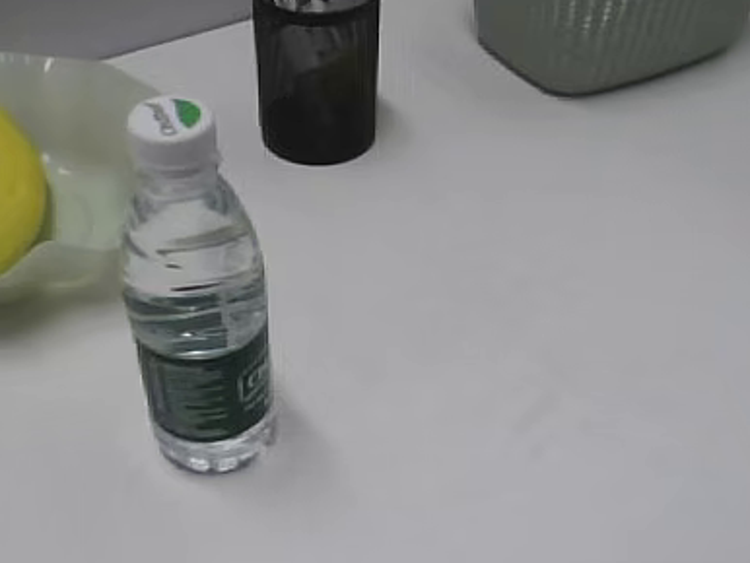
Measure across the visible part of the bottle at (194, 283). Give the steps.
Actual size: about 5.5 cm
Edge pixels: (124, 291), (263, 277)
Size in pixels = sqrt((263 - 124)^2 + (291 - 277)^2) = 140 px
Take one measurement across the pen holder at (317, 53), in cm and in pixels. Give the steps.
Actual size: about 9.8 cm
Edge pixels: (318, 9), (329, 164)
Size in pixels = sqrt((329 - 318)^2 + (164 - 9)^2) = 155 px
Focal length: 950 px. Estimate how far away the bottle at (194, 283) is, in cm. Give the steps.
Distance = focal length * actual size / size in pixels = 950 * 5.5 / 140 = 37.3 cm
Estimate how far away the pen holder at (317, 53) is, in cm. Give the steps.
Distance = focal length * actual size / size in pixels = 950 * 9.8 / 155 = 60.1 cm
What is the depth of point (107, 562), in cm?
41.4
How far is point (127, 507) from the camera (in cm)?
43.4
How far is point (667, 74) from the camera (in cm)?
70.1
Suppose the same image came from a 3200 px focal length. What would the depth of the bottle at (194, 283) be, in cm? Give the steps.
Distance = focal length * actual size / size in pixels = 3200 * 5.5 / 140 = 125.7 cm
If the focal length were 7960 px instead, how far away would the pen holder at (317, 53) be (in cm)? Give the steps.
Distance = focal length * actual size / size in pixels = 7960 * 9.8 / 155 = 503.3 cm
